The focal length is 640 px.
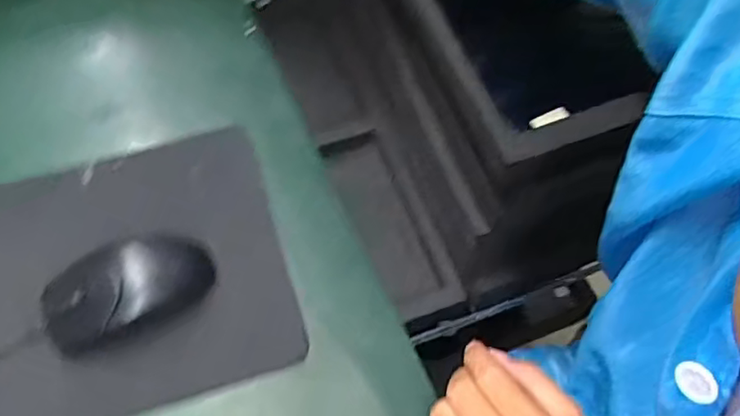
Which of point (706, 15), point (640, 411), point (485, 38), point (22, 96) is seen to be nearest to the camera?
point (706, 15)

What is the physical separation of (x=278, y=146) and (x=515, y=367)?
267 millimetres

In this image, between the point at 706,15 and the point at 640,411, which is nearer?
the point at 706,15

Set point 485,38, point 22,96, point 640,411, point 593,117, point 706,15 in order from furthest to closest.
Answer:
1. point 22,96
2. point 485,38
3. point 593,117
4. point 640,411
5. point 706,15

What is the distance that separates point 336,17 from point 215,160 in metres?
0.278

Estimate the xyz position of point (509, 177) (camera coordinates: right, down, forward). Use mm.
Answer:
(91, -20, 419)

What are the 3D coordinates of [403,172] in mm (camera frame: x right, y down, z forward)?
(33, -36, 643)

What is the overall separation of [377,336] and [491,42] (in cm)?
24.2

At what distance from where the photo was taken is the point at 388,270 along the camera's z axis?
1.981 feet

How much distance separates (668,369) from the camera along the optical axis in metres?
0.322

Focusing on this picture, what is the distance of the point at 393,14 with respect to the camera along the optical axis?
1.993 ft

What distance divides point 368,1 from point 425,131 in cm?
14.2

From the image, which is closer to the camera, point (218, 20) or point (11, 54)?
point (11, 54)

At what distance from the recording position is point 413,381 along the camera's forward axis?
438 millimetres

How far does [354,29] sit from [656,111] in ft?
1.399

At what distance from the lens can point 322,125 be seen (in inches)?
26.61

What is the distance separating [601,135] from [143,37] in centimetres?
38.8

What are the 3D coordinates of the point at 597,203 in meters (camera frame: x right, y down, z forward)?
(0.182, -0.004, 0.512)

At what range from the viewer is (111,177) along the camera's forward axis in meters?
0.496

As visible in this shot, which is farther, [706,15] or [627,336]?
[627,336]

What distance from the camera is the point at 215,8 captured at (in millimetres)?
608

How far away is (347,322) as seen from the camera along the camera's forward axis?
18.24 inches

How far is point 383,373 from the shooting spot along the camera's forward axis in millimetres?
440
